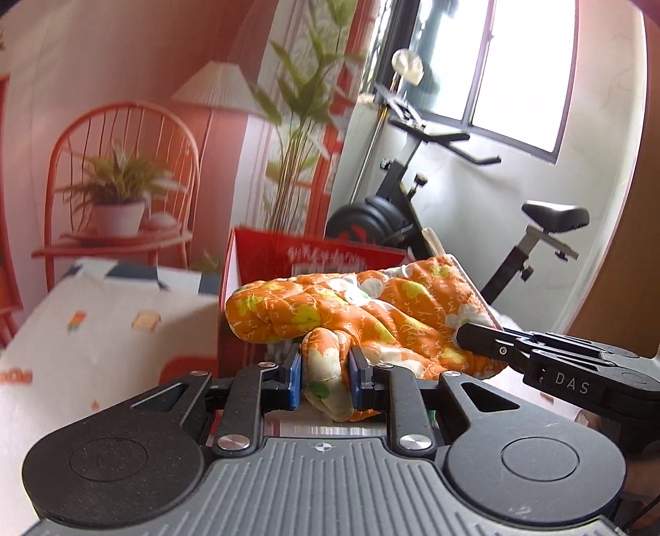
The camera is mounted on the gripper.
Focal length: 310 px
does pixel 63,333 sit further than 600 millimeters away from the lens No
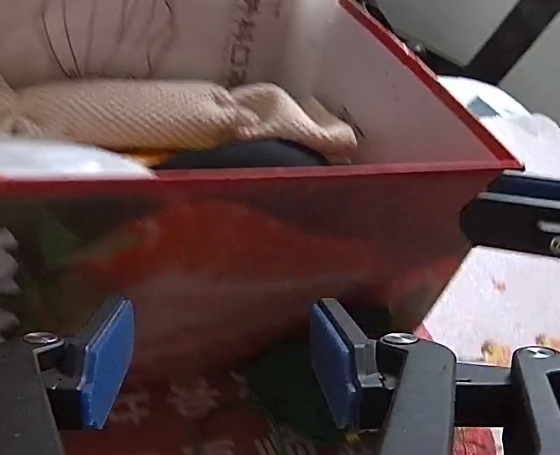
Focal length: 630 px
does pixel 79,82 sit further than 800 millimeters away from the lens No
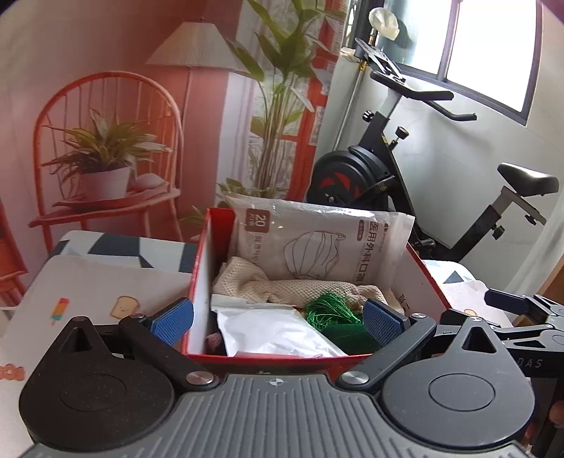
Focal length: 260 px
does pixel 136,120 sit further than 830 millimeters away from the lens No
